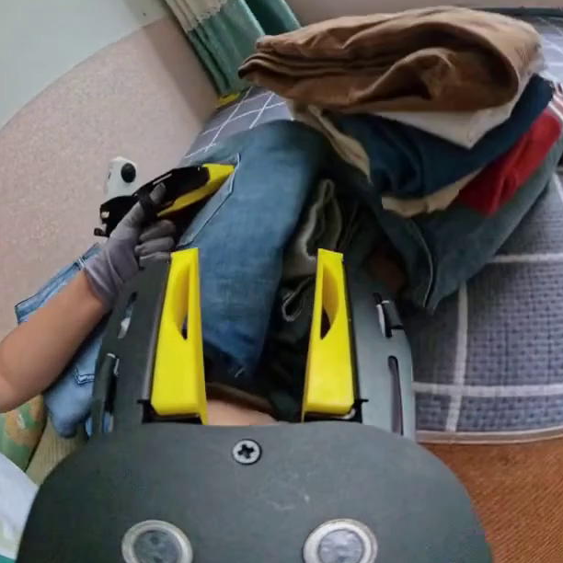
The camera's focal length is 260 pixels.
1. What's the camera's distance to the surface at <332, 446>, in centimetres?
Depth: 4.9 centimetres.
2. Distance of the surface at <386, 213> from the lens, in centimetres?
I'd estimate 33.7 centimetres.
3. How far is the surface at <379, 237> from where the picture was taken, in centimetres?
35.9 centimetres, roughly.
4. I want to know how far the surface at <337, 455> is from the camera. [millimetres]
The surface at <337, 455> sits about 48 millimetres away.
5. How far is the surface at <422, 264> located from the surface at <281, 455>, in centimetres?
Estimated: 34.9 centimetres.
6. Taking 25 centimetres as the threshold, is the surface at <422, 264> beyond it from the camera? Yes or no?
Yes.
